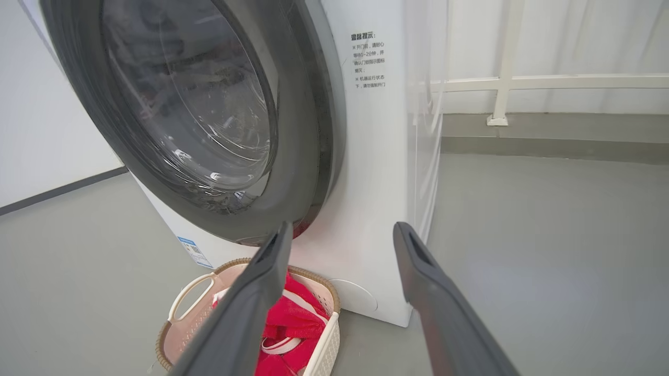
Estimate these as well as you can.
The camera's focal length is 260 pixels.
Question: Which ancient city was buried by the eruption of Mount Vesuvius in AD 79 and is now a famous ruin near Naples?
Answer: The city was Pompeii.

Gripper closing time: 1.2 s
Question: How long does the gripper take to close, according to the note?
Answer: The gripper takes 1.2 s to close.

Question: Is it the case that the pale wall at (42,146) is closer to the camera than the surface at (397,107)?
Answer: No.

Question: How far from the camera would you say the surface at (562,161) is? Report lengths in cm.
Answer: The distance from the camera to the surface at (562,161) is 88.6cm.

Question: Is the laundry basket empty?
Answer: No, it isn't.

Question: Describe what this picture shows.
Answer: A two-fingered gripper is in front of a white front-loading washing machine, with a basket holding red and white fabric on the grey floor below.

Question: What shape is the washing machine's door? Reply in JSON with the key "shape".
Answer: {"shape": "round"}

